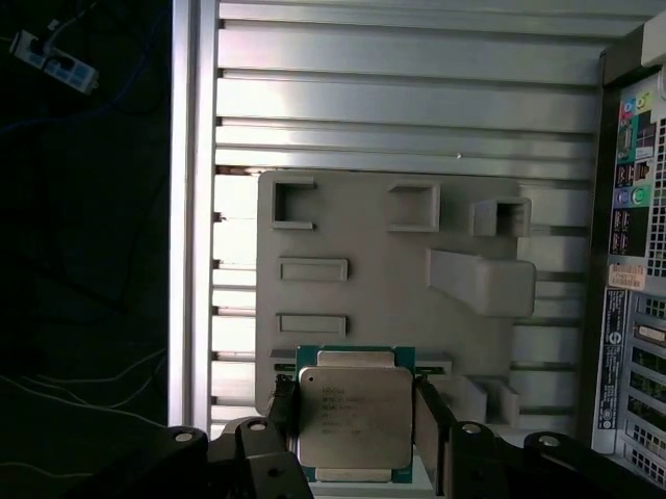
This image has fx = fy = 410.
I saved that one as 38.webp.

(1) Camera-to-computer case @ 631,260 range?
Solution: 307 millimeters
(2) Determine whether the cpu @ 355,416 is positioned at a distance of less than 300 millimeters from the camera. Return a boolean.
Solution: True
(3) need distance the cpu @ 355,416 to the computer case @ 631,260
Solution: 275 millimeters
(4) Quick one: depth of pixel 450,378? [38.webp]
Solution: 350 millimeters
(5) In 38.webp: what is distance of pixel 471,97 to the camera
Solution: 340 millimeters
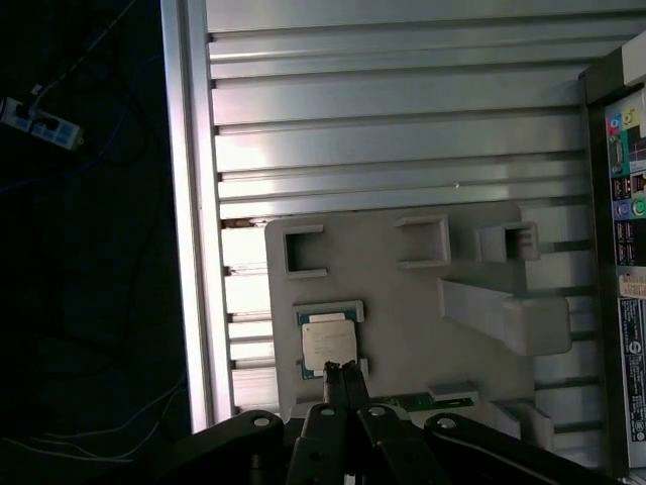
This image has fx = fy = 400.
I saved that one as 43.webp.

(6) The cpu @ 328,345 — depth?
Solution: 319 millimeters
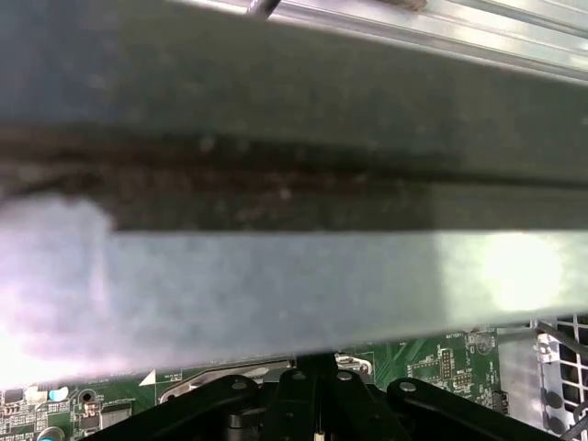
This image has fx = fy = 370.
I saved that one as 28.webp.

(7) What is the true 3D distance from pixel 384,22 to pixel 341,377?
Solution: 233 millimeters
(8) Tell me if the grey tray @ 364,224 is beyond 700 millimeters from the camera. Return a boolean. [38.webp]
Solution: False
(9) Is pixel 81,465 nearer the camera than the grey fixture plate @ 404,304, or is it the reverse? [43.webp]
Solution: The grey fixture plate @ 404,304
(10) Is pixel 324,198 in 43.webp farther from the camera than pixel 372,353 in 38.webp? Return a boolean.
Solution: True
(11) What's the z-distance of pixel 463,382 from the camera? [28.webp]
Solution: 213 millimeters
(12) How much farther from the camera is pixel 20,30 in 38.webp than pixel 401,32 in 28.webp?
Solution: 877 millimeters
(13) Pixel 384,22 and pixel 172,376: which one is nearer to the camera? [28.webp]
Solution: Pixel 172,376
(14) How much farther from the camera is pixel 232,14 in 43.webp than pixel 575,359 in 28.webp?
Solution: 96 millimeters
